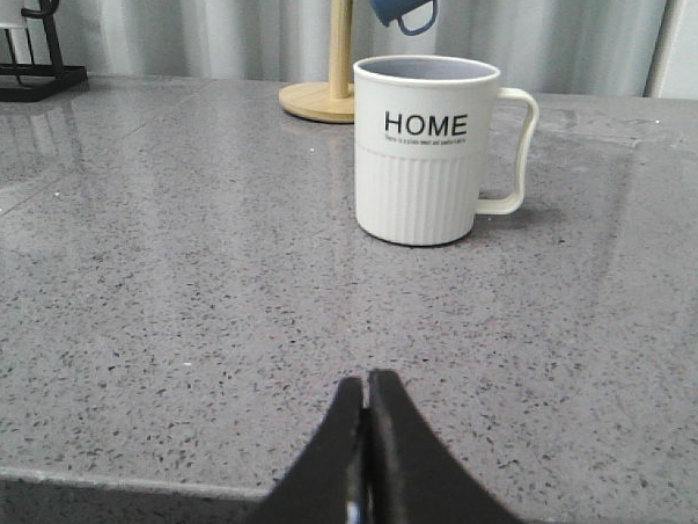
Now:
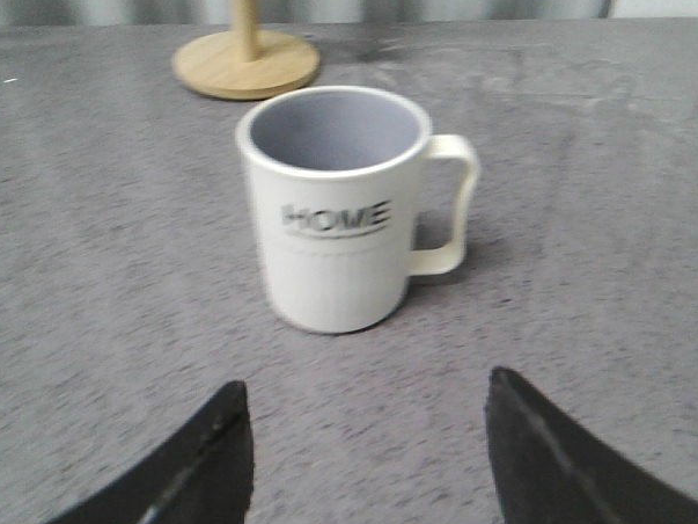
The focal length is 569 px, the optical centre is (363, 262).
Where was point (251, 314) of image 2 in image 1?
[342, 231]
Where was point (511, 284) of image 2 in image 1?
[566, 233]
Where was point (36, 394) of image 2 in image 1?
[171, 256]
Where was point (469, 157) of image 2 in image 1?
[534, 101]
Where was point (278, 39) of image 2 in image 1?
hidden
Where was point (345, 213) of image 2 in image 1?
[432, 120]
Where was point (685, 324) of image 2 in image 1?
out of view
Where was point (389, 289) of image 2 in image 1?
[462, 210]
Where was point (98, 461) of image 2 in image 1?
[222, 293]
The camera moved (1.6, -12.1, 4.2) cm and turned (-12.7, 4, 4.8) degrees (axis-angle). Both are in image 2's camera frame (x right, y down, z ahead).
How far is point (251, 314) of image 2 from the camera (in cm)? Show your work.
In image 1: (342, 231)
Lens distortion: small
Without the rotation = (342, 231) rotated by (12.7, -4, -4.8) degrees = (292, 104)
Disparity in y = 104 - 314 = -210 px
Pixels from centre = 104 - 262 = -158 px
Depth = (focal length · move down - pixels from centre · move ahead) / disparity = (569 · (-12.1) - (-158) · 4.2) / (-210) = (-6884.9 - (-663.6)) / (-210) = -6221.3 / (-210) = 29.6 cm
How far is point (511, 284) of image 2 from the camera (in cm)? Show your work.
In image 1: (566, 233)
Lens distortion: small
Without the rotation = (566, 233) rotated by (12.7, -4, -4.8) degrees = (521, 89)
Disparity in y = 89 - 284 = -195 px
Pixels from centre = 89 - 262 = -173 px
Depth = (focal length · move down - pixels from centre · move ahead) / disparity = (569 · (-12.1) - (-173) · 4.2) / (-195) = (-6884.9 - (-726.6)) / (-195) = -6158.3 / (-195) = 31.6 cm
